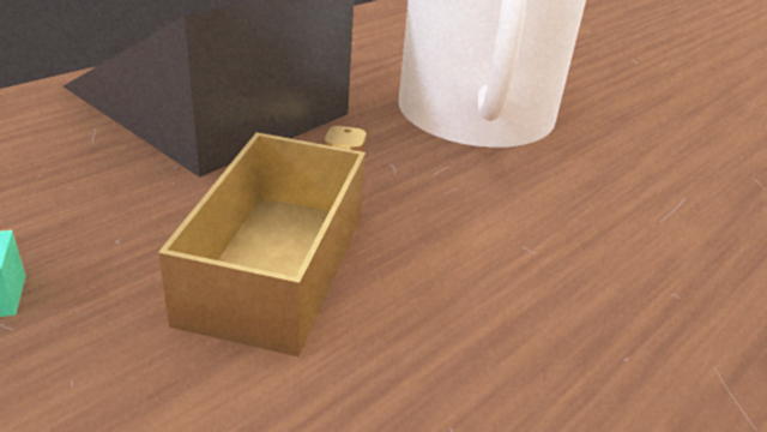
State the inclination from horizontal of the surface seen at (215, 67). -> approx. 90 deg
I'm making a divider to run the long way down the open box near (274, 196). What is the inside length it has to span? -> approx. 8cm
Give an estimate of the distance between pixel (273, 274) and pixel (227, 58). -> approx. 12cm
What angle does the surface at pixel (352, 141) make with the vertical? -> approx. 88 deg
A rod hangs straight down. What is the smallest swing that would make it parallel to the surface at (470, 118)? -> approx. 0 deg
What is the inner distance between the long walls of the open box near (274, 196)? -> approx. 4cm
